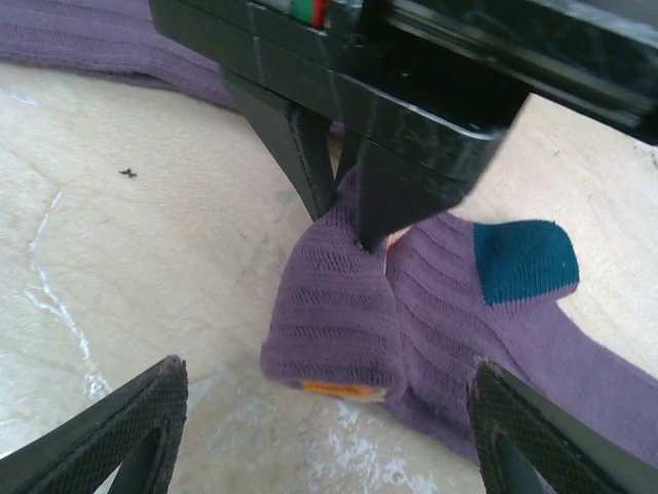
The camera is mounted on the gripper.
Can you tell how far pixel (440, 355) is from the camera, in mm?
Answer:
Around 156 mm.
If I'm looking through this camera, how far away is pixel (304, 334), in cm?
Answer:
It's 11.4 cm away.
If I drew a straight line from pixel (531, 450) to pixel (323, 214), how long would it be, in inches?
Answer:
I get 3.1 in.
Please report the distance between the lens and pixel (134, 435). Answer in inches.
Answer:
Pixel (134, 435) sits about 2.8 in away.
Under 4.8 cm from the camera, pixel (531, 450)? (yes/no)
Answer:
No
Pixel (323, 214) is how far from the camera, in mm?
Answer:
Roughly 122 mm from the viewpoint.
